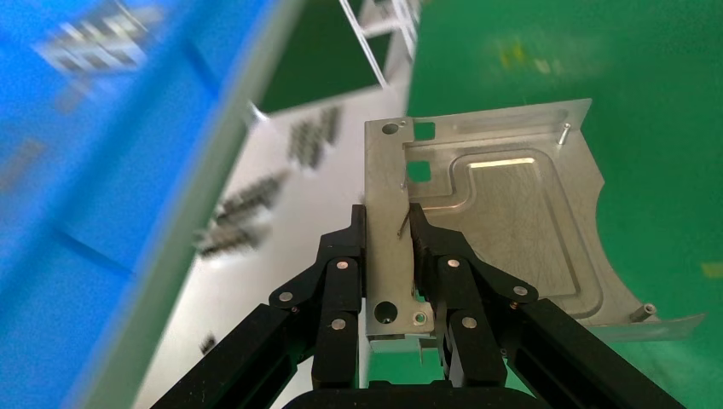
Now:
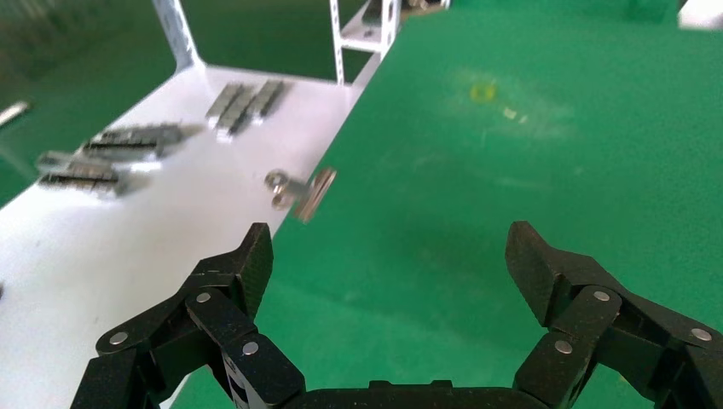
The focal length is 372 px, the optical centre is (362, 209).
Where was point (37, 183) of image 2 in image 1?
[199, 258]
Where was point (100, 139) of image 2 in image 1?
[223, 209]
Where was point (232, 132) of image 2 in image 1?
[314, 167]
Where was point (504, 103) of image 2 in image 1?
[534, 57]
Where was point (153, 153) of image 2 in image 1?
[263, 206]
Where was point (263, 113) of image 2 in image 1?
[331, 141]
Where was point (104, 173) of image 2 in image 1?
[236, 234]
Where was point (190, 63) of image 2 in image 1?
[255, 119]
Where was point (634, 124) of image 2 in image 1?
[672, 26]
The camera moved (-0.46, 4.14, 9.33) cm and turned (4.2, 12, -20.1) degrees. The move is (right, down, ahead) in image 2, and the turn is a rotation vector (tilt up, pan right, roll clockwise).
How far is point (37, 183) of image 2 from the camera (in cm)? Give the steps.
In image 1: (199, 258)
Lens distortion: small
Without the rotation = (199, 258) rotated by (-4.2, -12, 20.1) degrees = (81, 211)
Shift in x = 81 - 37 = 44 px
Pixels from centre = 81 - 362 = -281 px
Depth = (focal length * move right - pixels from centre * move ahead) / shift = (372 * (-0.46) - (-281) * 9.33) / 44 = (-171.12 - (-2621.73)) / 44 = 2450.61 / 44 = 55.7 cm
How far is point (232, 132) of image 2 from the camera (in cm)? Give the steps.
In image 1: (314, 167)
Lens distortion: small
Without the rotation = (314, 167) rotated by (-4.2, -12, 20.1) degrees = (247, 164)
Shift in y = 164 - 132 = 32 px
Pixels from centre = 164 - 209 = -45 px
Depth = (focal length * move down - pixels from centre * move ahead) / shift = (372 * 4.14 - (-45) * 9.33) / 32 = (1540.08 - (-419.85)) / 32 = 1959.93 / 32 = 61.2 cm
